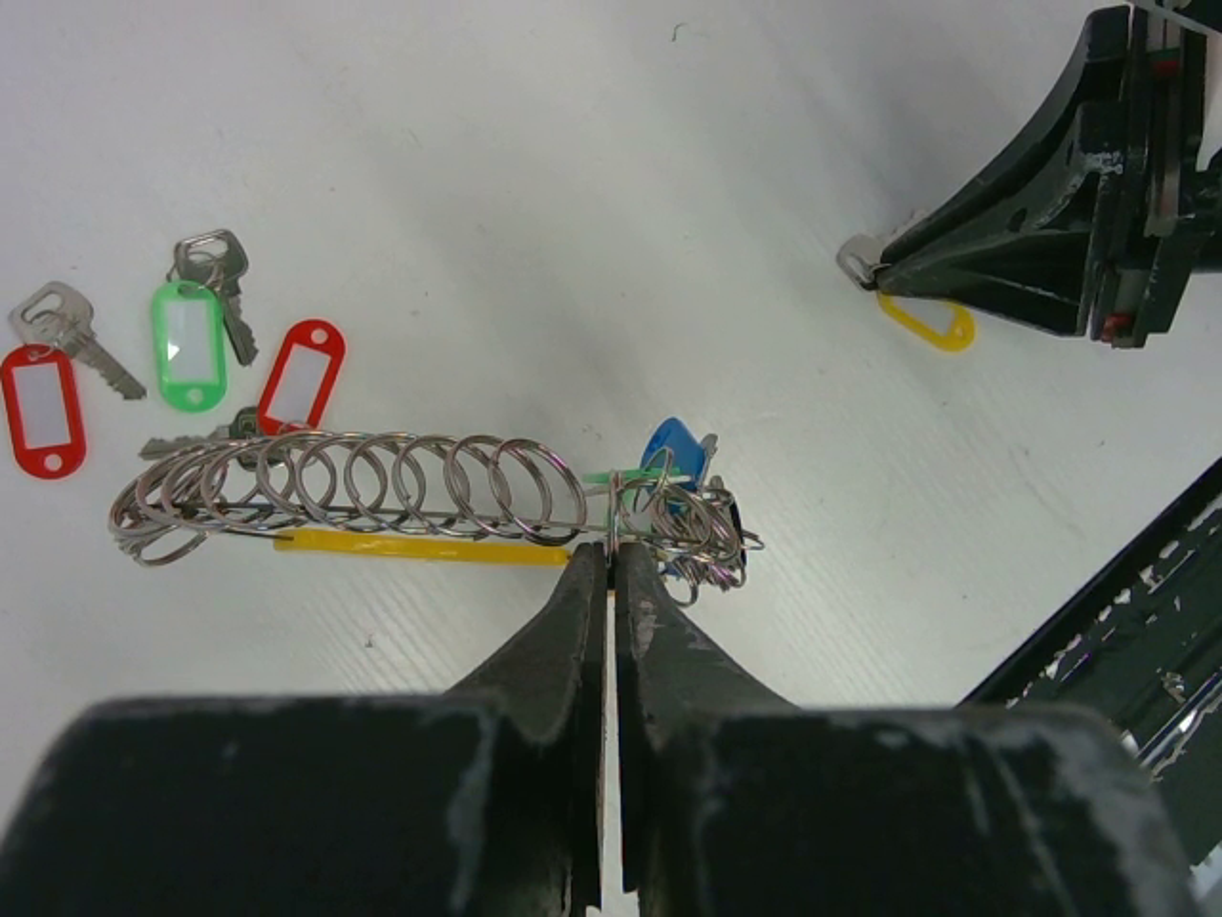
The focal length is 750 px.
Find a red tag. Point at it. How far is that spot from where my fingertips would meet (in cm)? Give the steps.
Where the fingertips would meet: at (611, 554), depth ≈ 14.9 cm
Red tag: at (35, 373), depth ≈ 26.4 cm
Ahead = object depth - fingertip depth = 26.4 - 14.9 = 11.5 cm
Right of the fingertips ≈ -20.8 cm
Down from the fingertips ≈ -4.9 cm
Distance = √(ahead² + right² + down²) = √(11.5² + (-20.8)² + (-4.9)²) = 24.3 cm
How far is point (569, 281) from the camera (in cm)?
30.2
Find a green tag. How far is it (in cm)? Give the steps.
Location: (188, 319)
Opposite edges: (185, 281), (193, 412)
Apparent span = √((193 - 185)² + (412 - 281)²) = 131 px
Actual span ≈ 4.9 cm
Depth = focal length · actual span / apparent span = 750 · 4.9 / 131 = 28.1 cm
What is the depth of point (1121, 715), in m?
0.331
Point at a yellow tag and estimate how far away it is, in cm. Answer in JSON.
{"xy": [944, 323], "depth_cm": 33.1}
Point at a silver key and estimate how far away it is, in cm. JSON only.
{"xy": [58, 316], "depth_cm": 26.7}
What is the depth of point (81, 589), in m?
0.262
